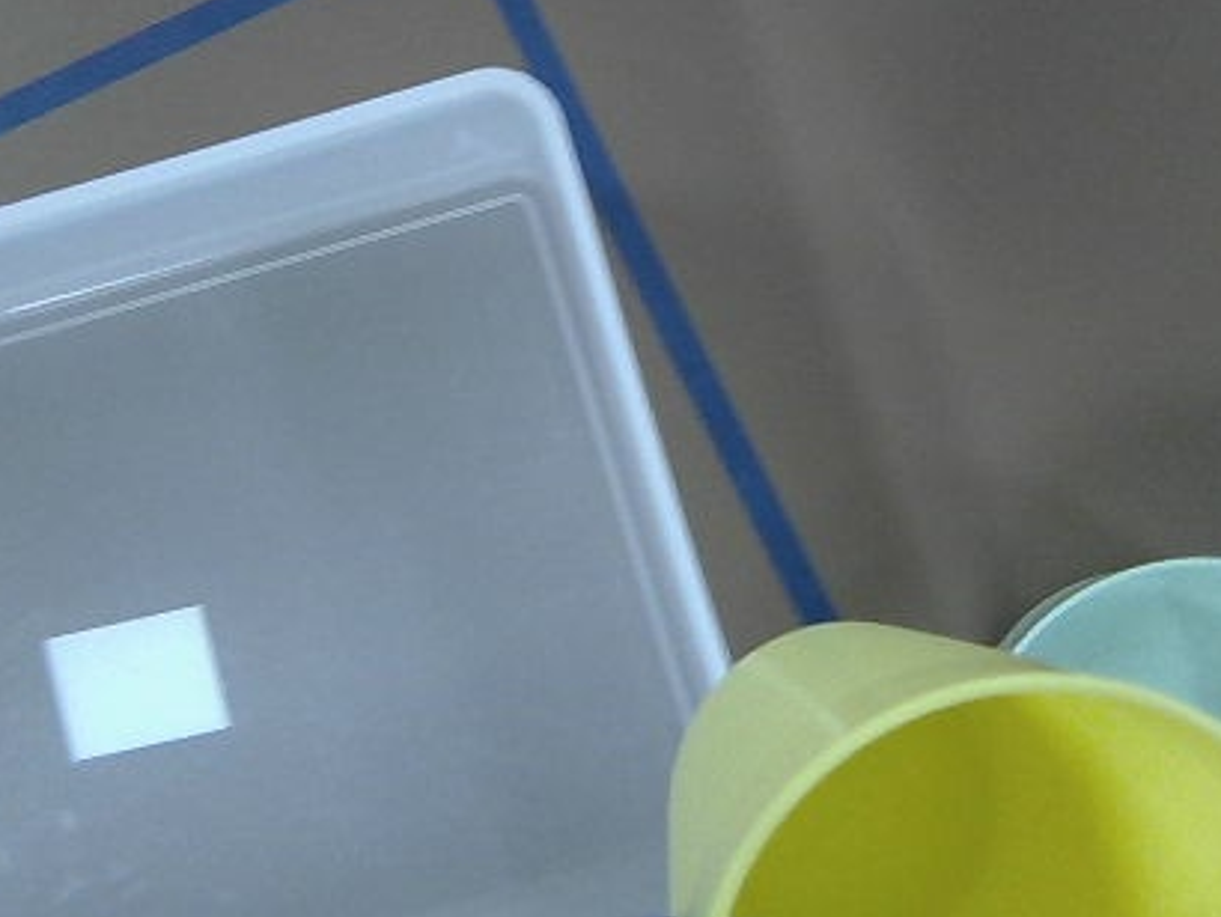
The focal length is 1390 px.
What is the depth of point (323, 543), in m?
0.380
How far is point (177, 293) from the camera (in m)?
0.384
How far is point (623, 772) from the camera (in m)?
0.375
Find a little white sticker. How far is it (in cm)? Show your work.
Pixel: (138, 683)
Opposite edges: (58, 701), (215, 666)
Span in pixels = sqrt((215 - 58)**2 + (701 - 666)**2) = 161 px
Real span ~ 4.5 cm
Distance from the camera = focal length * real span / span in pixels = 1390 * 4.5 / 161 = 38.9 cm
